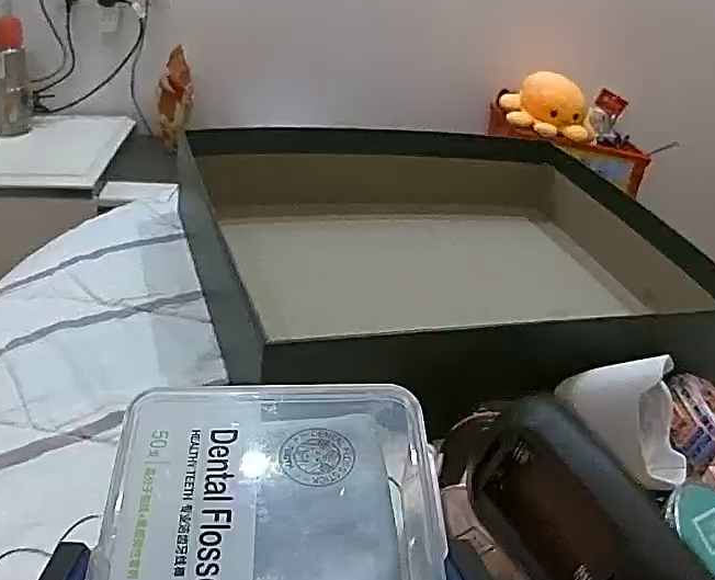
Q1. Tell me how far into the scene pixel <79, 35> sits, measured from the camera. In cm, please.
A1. 133.6 centimetres

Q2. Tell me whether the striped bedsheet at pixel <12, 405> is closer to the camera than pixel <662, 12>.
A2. Yep

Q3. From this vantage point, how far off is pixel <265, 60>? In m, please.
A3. 1.431 metres

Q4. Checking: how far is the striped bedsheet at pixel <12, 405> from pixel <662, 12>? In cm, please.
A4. 165.3 centimetres

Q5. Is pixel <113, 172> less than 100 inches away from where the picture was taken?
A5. Yep

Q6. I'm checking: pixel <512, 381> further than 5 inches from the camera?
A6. Yep

